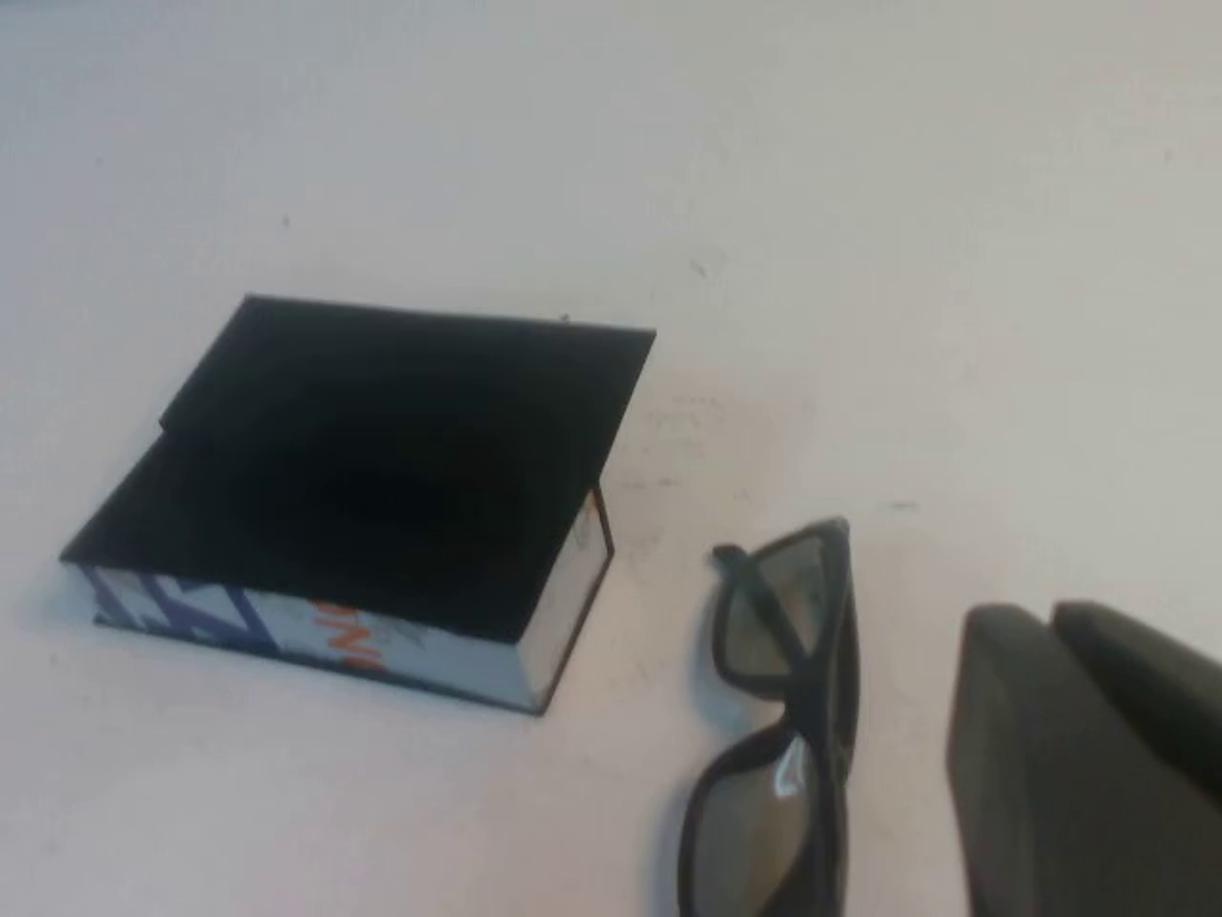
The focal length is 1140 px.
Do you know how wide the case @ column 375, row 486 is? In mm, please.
around 161 mm
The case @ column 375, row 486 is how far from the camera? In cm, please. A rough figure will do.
around 36 cm
